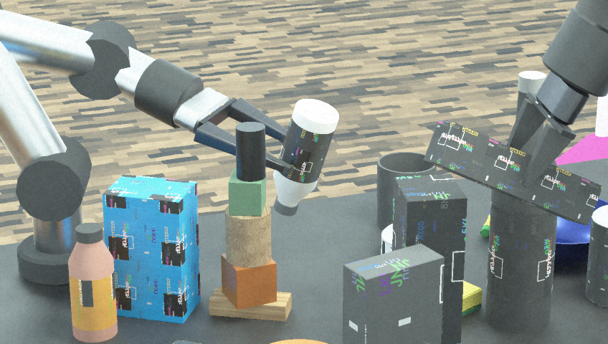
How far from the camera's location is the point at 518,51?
5105 mm

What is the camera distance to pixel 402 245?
4.907 feet

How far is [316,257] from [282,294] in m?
0.153

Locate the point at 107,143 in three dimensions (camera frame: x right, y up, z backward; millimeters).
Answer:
(-591, 85, -4214)

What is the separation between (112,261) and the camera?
1.582m

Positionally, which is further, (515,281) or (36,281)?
(36,281)

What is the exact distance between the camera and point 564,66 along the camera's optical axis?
1.363 meters

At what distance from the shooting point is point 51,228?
67.74 inches

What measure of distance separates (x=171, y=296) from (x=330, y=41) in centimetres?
365.8

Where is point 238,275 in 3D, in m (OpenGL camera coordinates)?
(-0.076, -0.119, -1.610)

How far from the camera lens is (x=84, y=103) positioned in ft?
14.968

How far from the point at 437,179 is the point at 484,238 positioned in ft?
1.210

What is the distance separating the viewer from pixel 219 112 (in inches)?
68.98

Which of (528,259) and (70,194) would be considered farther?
(70,194)

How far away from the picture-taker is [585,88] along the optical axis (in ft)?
4.472

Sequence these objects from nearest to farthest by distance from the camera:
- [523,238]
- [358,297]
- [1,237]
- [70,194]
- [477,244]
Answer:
[358,297] < [523,238] < [70,194] < [477,244] < [1,237]

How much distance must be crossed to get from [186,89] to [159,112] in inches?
1.83
